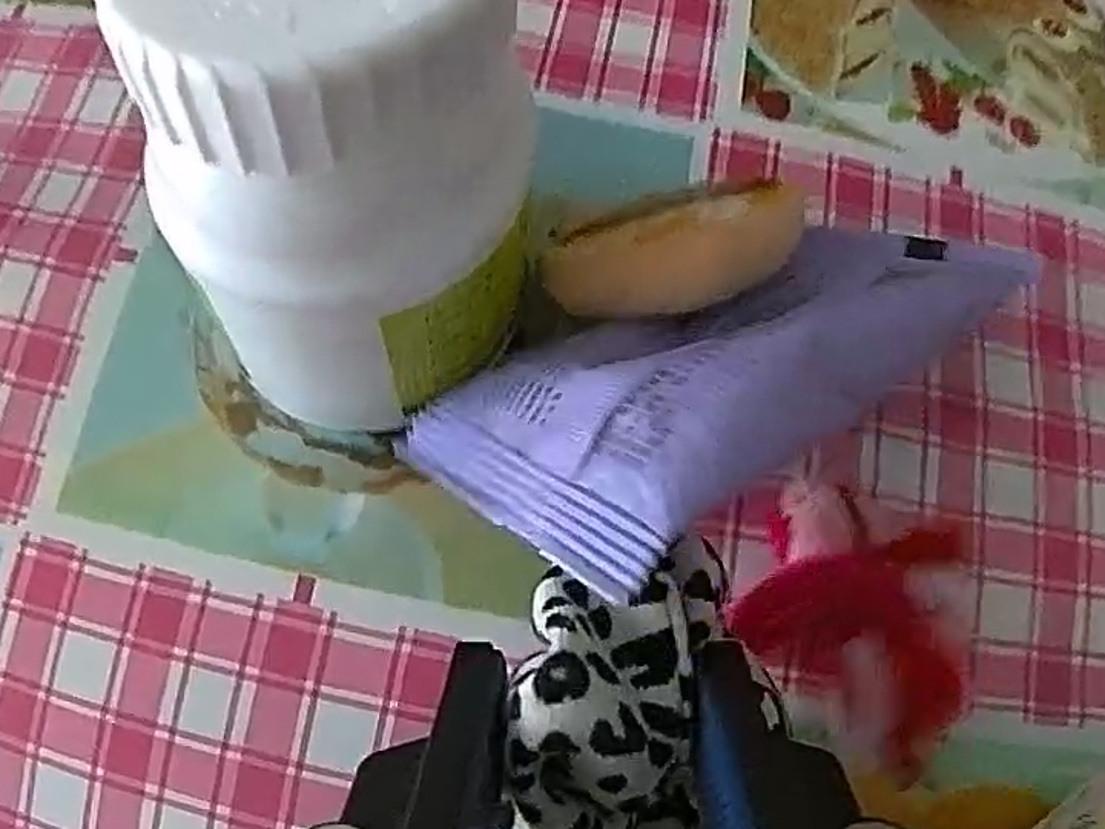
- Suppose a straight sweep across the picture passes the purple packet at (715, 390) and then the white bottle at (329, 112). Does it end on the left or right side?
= left
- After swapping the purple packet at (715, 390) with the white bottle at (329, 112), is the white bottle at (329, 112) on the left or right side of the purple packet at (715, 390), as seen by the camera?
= right
